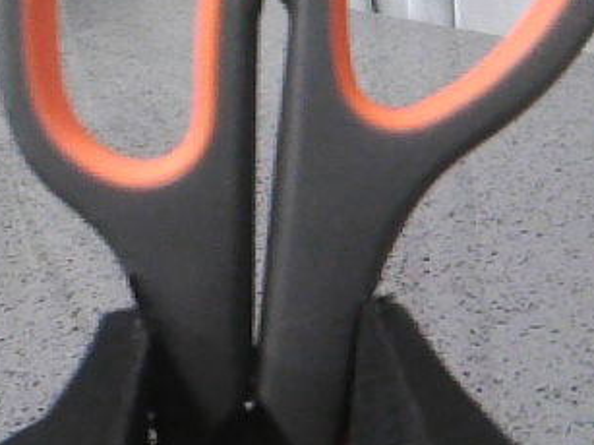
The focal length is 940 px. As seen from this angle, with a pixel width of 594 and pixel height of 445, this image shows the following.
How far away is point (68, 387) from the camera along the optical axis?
0.09 metres

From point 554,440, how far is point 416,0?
0.37 m

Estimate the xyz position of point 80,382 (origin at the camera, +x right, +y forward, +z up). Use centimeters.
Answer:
(-2.2, 9.6, -1.6)

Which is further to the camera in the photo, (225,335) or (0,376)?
(0,376)

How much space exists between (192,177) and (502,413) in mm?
203

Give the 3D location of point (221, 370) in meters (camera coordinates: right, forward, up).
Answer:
(-0.008, 0.106, -0.016)

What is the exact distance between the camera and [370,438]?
0.329ft

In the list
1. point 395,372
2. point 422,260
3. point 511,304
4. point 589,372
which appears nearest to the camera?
point 395,372

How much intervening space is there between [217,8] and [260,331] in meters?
0.04

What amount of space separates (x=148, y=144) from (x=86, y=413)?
1.357ft

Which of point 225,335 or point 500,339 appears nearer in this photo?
point 225,335

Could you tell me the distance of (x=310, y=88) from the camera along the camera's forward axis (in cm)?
10.3

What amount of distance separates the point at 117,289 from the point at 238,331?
0.912ft

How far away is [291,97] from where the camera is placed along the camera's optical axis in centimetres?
10.4

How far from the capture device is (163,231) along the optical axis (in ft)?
0.34

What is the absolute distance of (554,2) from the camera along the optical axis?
0.344 ft

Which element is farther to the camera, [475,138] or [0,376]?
[0,376]

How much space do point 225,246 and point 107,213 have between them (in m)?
0.01

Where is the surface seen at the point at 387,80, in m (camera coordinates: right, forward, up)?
(0.050, 0.515, 0.078)

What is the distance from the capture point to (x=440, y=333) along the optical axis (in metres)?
0.32

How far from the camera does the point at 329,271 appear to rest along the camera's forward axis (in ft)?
0.34

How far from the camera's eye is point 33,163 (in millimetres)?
105

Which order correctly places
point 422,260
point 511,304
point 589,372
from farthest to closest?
1. point 422,260
2. point 511,304
3. point 589,372
